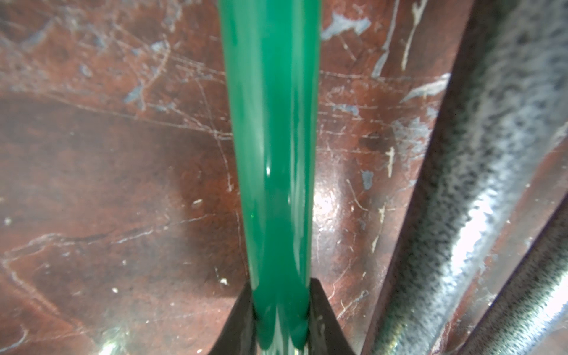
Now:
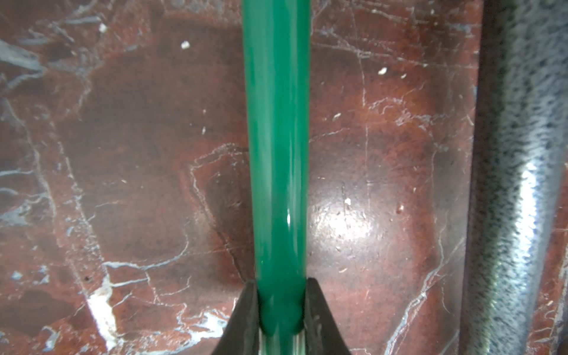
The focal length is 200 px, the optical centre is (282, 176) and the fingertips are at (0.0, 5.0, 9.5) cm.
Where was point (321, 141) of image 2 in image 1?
[181, 228]
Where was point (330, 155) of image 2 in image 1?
[195, 240]
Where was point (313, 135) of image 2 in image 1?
[170, 222]
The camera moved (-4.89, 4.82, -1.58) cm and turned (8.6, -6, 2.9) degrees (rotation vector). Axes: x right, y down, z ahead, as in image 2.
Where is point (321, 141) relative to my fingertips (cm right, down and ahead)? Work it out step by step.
Same point in image 1: (181, 228)
Lens distortion: small
Corrected for the turn = (181, 228) rotated by (-8.6, 6, -2.9) degrees = (205, 263)
Parallax in y = 263 - 141 = 122 px
Pixels from centre = 263 - 176 = 87 px
Depth = (focal length * move down - pixels from centre * move ahead) / parallax = (200 * 4.82 - 87 * (-1.58)) / 122 = (964 - (-137.46)) / 122 = 1101.46 / 122 = 9.0 cm
Right of the camera = (x - centre x) * depth / focal length = (321 - 282) * 9.0 / 200 = 1.8 cm
Down from the camera = (y - centre y) * depth / focal length = (141 - 176) * 9.0 / 200 = -1.6 cm
Offset = (right, down, depth) - fingertips = (1.8, -1.6, 9.0) - (0.0, 5.0, 9.5) = (1.8, -6.6, -0.5) cm
Between the fingers? no
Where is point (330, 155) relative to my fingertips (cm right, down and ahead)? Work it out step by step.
Same point in image 1: (195, 240)
Lens distortion: small
Corrected for the turn = (195, 240) rotated by (-8.6, 6, -2.9) degrees = (219, 276)
Parallax in y = 276 - 155 = 121 px
Pixels from centre = 276 - 176 = 100 px
Depth = (focal length * move down - pixels from centre * move ahead) / parallax = (200 * 4.82 - 100 * (-1.58)) / 121 = (964 - (-158)) / 121 = 1122 / 121 = 9.3 cm
Right of the camera = (x - centre x) * depth / focal length = (330 - 282) * 9.3 / 200 = 2.2 cm
Down from the camera = (y - centre y) * depth / focal length = (155 - 176) * 9.3 / 200 = -1.0 cm
Offset = (right, down, depth) - fingertips = (2.2, -1.0, 9.3) - (0.0, 5.0, 9.5) = (2.2, -6.0, -0.2) cm
Between the fingers? no
